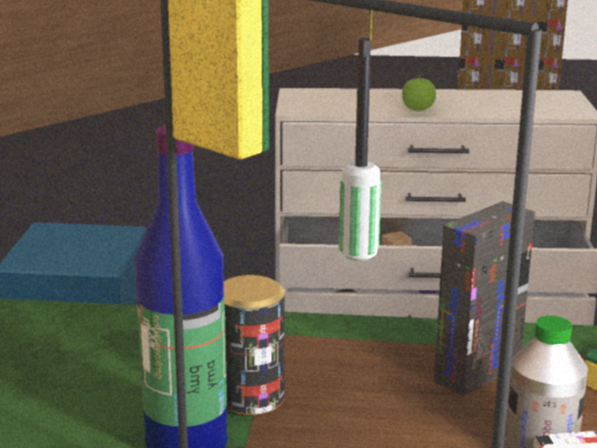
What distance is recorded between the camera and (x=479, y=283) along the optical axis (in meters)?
1.026

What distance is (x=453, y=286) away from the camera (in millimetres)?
1037

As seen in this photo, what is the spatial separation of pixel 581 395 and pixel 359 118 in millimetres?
406

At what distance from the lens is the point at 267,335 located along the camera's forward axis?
997 mm

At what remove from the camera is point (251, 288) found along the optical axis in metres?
1.009

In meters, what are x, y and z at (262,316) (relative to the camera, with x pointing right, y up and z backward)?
(-0.033, -0.085, -0.987)

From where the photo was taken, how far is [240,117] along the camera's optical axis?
72.8cm

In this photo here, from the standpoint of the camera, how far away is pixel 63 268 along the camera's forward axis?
202.9 centimetres

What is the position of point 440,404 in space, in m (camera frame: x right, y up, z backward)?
(0.139, -0.176, -1.052)

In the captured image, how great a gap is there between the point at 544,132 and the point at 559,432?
4.976 ft

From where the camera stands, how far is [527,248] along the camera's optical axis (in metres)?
1.069

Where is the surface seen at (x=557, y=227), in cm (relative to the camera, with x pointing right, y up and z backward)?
(60.8, -0.9, -253.6)

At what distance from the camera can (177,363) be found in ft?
2.796

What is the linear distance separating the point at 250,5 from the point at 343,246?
171mm

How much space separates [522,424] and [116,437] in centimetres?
36.9

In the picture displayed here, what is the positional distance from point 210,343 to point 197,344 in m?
0.013

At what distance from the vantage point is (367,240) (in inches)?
26.51
